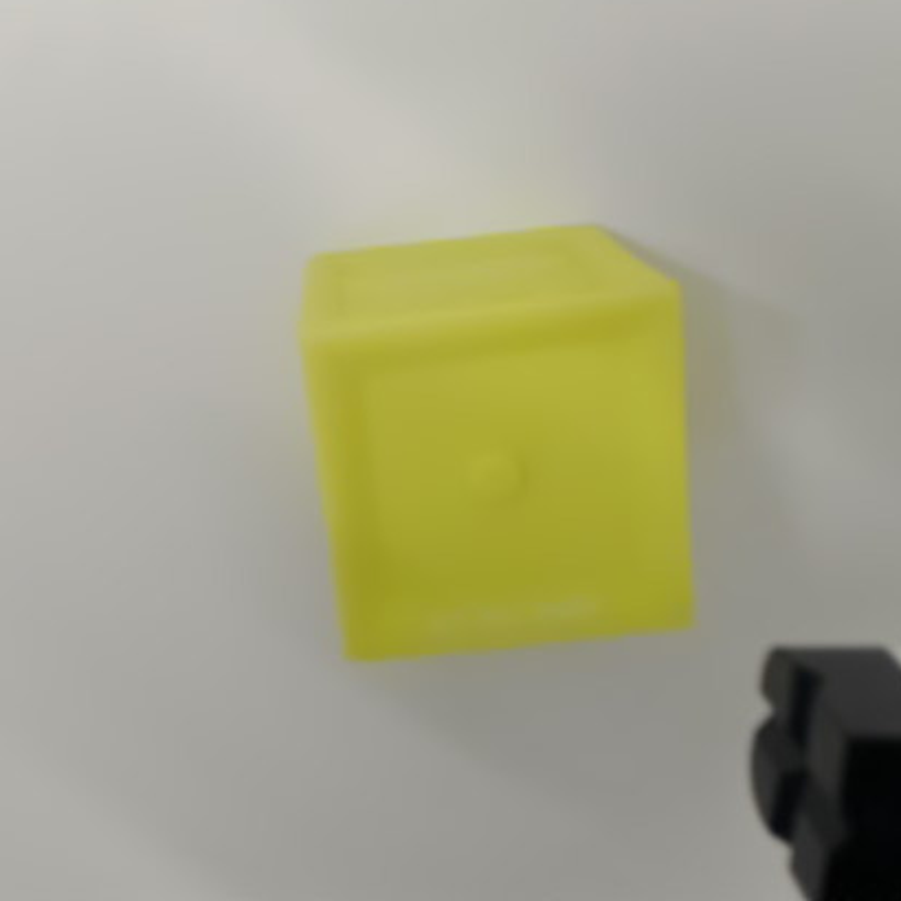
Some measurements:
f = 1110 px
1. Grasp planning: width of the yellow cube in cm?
5.6 centimeters
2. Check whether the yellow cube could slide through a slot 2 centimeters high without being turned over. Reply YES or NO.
NO
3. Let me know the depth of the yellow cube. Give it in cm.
16.9 centimeters
